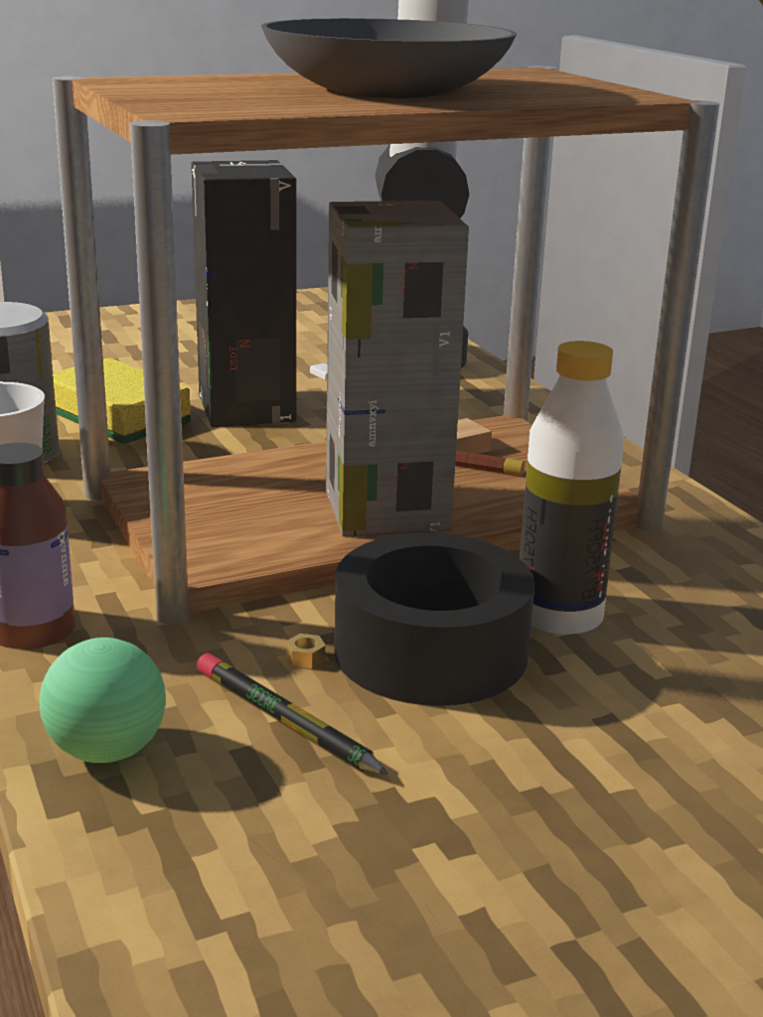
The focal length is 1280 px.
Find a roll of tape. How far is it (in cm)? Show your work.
Location: (426, 640)
Edge pixels: (335, 611), (530, 626)
Size in the image = sqrt((530 - 335)^2 + (626 - 611)^2) = 196 px
Actual size ≈ 10.6 cm
Distance = focal length * actual size / size in the image = 1280 * 10.6 / 196 = 69.2 cm
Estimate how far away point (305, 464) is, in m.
0.928
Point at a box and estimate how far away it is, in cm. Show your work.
Location: (245, 290)
Edge pixels: (243, 161), (252, 424)
Size in the image = sqrt((252 - 243)^2 + (424 - 161)^2) = 263 px
Actual size ≈ 20.5 cm
Distance = focal length * actual size / size in the image = 1280 * 20.5 / 263 = 99.8 cm
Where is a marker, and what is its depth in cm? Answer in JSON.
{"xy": [290, 714], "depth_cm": 65.1}
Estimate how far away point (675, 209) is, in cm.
79.4
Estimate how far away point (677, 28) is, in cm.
383.9
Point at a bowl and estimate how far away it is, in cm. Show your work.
Location: (387, 58)
Edge pixels: (277, 55), (498, 61)
Size in the image = sqrt((498 - 277)^2 + (61 - 55)^2) = 221 px
Actual size ≈ 12.7 cm
Distance = focal length * actual size / size in the image = 1280 * 12.7 / 221 = 73.6 cm
